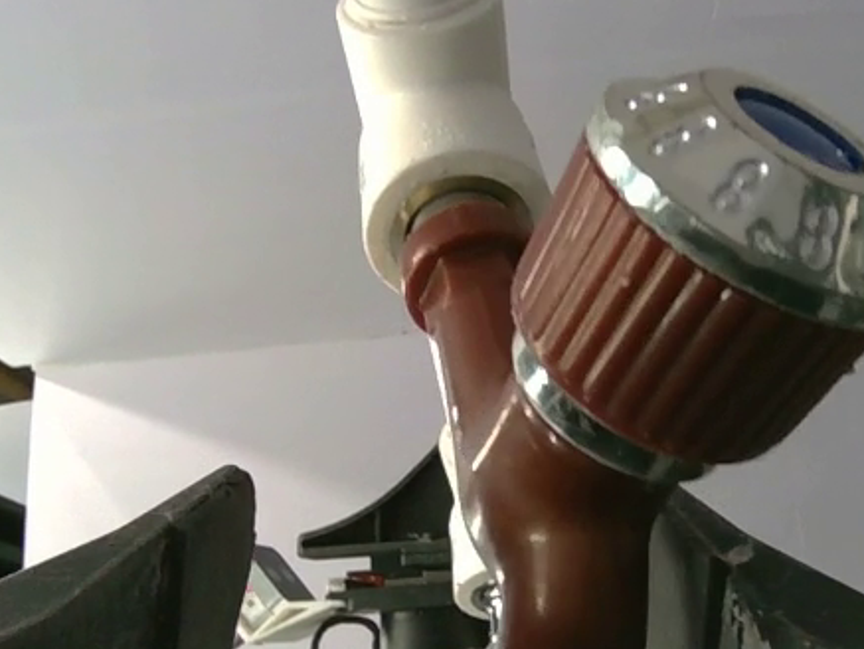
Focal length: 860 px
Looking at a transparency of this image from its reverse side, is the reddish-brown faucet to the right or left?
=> Left.
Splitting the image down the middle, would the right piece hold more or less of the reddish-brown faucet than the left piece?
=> More.
